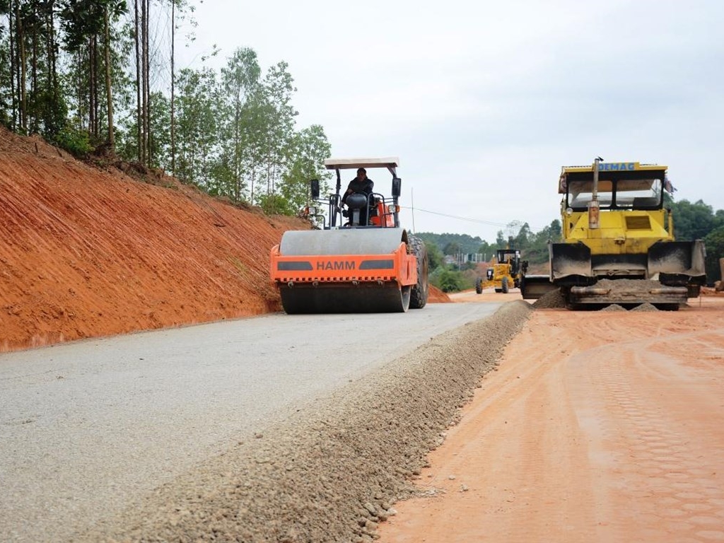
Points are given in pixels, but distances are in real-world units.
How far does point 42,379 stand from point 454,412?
3554 millimetres

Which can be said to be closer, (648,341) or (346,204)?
(648,341)

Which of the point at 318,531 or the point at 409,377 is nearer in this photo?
the point at 318,531

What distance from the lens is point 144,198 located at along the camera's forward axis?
61.4 feet

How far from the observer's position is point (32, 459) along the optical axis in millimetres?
3523

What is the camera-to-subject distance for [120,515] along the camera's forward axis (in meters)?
2.70

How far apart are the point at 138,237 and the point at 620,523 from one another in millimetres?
14356

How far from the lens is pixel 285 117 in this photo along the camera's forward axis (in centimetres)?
4134

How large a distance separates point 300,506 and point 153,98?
111 feet

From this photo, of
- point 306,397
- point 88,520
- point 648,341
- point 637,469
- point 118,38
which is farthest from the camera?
point 118,38

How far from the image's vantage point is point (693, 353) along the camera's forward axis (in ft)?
30.2

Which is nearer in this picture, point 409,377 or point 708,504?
point 708,504

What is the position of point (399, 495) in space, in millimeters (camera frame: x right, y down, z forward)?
(191, 1157, 3784)

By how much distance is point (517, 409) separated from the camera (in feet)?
19.1

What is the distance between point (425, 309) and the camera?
17437 mm

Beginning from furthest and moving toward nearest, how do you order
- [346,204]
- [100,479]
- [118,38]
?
[118,38], [346,204], [100,479]

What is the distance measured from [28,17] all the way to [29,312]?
55.4 feet

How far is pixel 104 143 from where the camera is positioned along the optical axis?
67.3ft

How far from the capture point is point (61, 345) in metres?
9.50

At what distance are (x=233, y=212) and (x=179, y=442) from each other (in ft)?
69.5

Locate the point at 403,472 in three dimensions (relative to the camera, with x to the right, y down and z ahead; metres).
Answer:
(0.23, 1.13, 4.11)

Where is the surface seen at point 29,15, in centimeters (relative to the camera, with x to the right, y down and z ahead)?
(-1067, -823, 2309)

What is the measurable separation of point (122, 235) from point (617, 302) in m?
11.1
